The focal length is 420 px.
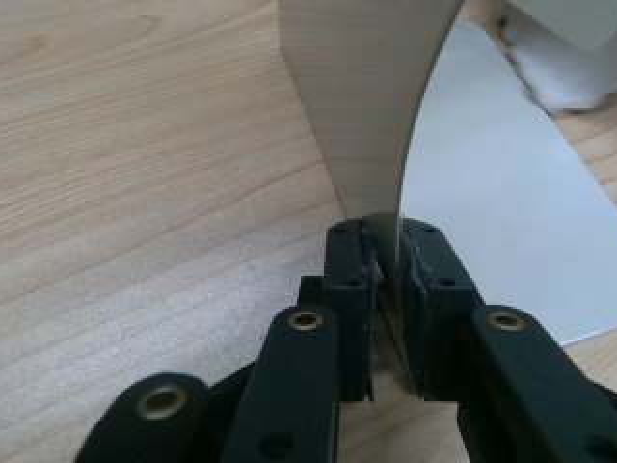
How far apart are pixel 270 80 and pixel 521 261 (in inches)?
4.19

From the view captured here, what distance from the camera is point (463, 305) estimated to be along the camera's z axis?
6.2cm

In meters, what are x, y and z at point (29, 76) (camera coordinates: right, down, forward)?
(-0.097, -0.054, 0.153)

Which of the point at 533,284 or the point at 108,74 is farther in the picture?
the point at 108,74

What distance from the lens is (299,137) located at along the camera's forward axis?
141 millimetres

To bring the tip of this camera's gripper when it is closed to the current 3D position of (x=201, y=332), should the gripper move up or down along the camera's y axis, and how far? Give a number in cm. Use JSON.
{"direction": "down", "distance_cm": 1.8}

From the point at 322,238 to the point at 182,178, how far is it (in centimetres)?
4.7

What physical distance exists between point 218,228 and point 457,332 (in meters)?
0.078

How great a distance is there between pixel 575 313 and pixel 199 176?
11.6 centimetres

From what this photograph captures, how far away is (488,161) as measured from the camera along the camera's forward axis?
0.137 metres

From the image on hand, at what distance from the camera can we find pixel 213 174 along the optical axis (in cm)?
13.2

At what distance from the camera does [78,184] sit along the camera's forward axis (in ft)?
0.424

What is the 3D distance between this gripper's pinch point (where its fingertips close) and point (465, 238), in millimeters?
27

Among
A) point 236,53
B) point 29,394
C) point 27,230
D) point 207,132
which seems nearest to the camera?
point 29,394

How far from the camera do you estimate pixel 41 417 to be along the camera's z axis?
9.6 centimetres

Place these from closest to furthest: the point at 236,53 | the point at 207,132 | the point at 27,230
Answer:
the point at 27,230 < the point at 207,132 < the point at 236,53

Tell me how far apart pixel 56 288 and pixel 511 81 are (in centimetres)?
16.9

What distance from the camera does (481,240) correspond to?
11.7 cm

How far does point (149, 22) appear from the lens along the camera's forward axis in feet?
0.564

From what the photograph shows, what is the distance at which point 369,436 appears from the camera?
94 mm

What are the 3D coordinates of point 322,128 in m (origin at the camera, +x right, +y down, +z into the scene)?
(0.004, -0.029, 0.117)

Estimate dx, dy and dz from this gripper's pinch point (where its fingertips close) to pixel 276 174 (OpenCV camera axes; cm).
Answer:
(-2.8, -2.5, 2.0)

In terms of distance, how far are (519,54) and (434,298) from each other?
0.149 metres

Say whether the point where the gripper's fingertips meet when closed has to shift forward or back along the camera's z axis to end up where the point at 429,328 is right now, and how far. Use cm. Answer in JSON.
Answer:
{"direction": "back", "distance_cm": 4.9}

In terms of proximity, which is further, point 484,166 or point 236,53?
point 236,53

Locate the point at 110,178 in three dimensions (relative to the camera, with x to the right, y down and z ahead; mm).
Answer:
(-59, -16, 131)

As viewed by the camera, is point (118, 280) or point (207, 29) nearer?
point (118, 280)
